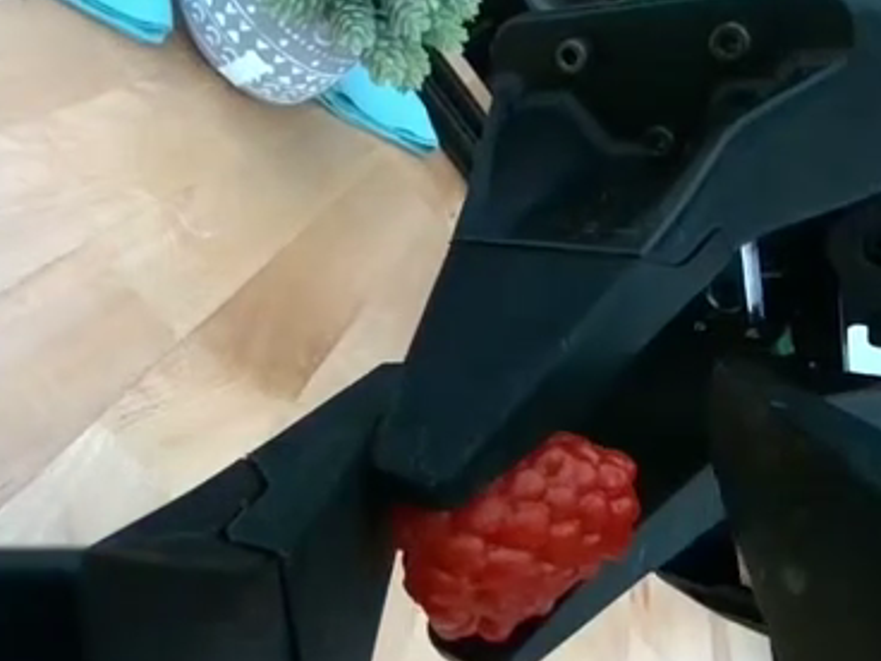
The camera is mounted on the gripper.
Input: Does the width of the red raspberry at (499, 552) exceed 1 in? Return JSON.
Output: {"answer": false}
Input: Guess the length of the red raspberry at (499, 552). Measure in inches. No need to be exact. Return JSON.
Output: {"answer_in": 1}
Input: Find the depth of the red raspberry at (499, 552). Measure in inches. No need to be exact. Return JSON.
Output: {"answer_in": 3}
